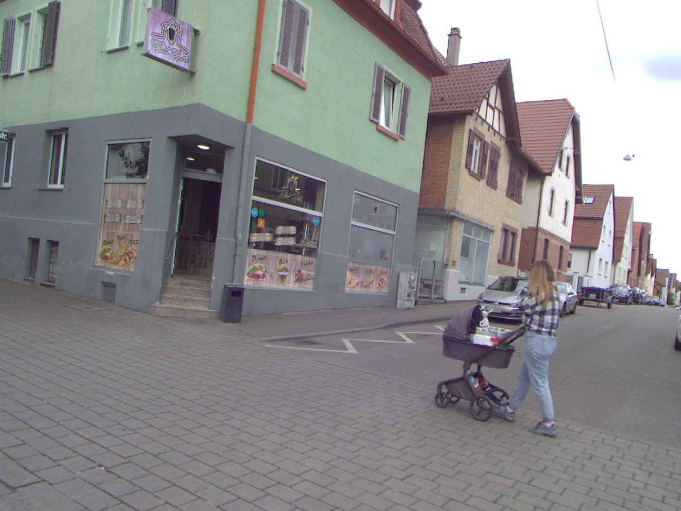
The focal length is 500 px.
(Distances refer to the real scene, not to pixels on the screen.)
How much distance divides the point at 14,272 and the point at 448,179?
555 inches

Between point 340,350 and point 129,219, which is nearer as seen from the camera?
point 340,350

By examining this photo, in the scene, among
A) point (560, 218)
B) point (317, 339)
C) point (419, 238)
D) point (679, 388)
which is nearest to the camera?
point (679, 388)

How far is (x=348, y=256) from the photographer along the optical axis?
13840mm

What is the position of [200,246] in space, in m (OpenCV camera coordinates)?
(-3.84, -0.23, 14.49)

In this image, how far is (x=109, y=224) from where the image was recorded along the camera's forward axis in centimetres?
1172

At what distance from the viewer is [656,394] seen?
716 cm

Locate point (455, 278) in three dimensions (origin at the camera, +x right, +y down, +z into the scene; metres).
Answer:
(4.54, 0.86, 19.26)

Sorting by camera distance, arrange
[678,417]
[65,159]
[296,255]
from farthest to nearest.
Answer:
[65,159]
[296,255]
[678,417]

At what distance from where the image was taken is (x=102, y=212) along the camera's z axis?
11.9m

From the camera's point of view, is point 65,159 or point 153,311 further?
point 65,159

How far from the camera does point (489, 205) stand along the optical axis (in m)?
21.7

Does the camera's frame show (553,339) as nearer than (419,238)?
Yes

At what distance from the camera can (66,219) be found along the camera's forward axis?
12.8 metres

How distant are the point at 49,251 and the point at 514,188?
18880mm

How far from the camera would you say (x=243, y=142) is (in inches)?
424

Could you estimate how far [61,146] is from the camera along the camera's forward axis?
1356 cm

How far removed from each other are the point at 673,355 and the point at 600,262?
37437 millimetres

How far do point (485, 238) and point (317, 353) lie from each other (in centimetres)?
1570

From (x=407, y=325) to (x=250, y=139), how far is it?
5786 mm

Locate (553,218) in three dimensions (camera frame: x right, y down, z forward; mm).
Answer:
(13464, -2239, 30253)

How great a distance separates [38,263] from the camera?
13323 mm

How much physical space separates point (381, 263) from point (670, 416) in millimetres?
9824
